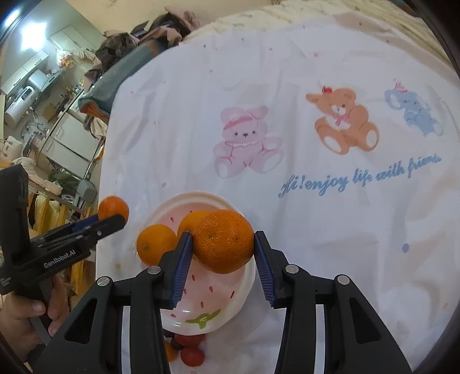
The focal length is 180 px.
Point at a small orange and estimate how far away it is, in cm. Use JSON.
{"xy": [224, 235], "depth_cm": 10.8}
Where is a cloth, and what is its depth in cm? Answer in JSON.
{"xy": [358, 198], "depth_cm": 15.9}
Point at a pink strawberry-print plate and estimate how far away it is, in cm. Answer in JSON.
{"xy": [213, 297], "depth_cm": 19.4}
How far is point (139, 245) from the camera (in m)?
0.21
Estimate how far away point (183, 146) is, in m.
0.32
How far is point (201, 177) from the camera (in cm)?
27.5
